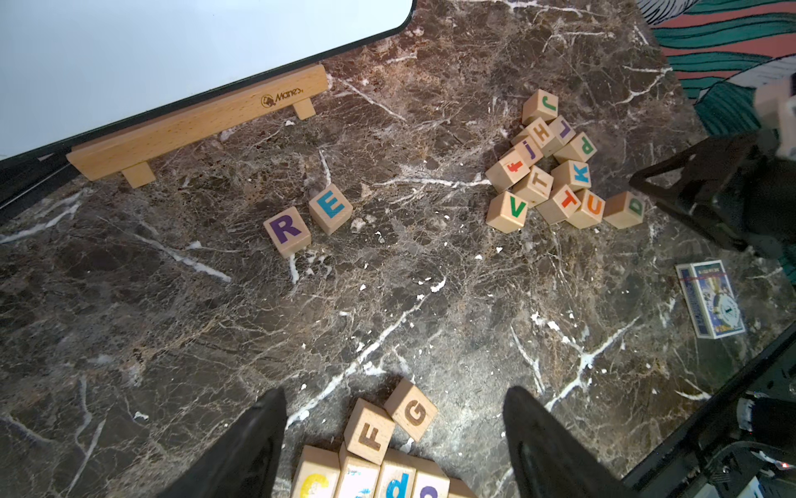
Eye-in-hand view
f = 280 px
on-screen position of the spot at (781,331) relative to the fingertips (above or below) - Above.
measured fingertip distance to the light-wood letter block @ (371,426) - 6.0 inches.
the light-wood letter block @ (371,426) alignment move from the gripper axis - Left by 0.6 inches and down by 5.2 inches.
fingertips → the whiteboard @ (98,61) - 10.1 inches.
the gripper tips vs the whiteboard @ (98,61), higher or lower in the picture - Lower.
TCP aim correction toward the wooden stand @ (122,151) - Left by 7.4 inches and up by 2.1 inches.
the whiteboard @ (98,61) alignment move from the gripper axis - Left by 7.3 inches and up by 4.1 inches.
